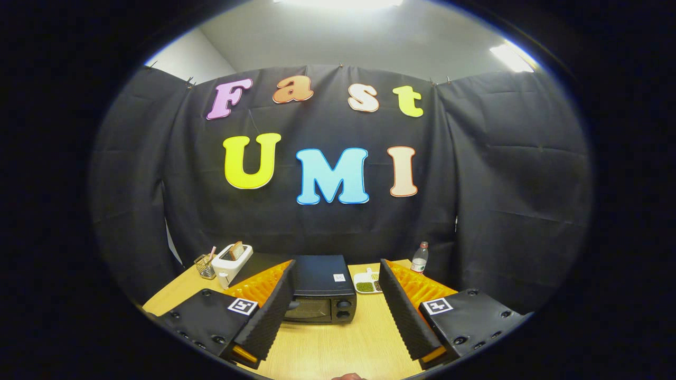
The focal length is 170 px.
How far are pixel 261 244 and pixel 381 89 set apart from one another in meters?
1.21

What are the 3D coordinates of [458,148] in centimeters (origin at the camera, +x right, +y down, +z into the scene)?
(67.9, -30.4, 79.2)

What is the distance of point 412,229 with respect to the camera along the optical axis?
889mm

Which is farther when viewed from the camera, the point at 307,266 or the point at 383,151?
the point at 383,151

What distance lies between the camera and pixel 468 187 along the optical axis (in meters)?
0.74

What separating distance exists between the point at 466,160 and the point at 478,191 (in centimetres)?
21.7

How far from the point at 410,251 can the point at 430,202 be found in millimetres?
351

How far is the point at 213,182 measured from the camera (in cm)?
69.4

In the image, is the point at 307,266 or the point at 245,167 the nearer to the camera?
the point at 307,266

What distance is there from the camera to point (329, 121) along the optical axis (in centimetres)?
79.2

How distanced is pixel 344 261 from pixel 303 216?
0.36 metres

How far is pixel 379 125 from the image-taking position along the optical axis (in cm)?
83.6

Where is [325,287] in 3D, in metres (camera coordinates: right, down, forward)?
(-0.045, 0.272, 0.362)

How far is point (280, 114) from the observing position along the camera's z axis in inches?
29.40

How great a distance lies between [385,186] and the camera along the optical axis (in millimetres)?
849

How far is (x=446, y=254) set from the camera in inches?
33.64
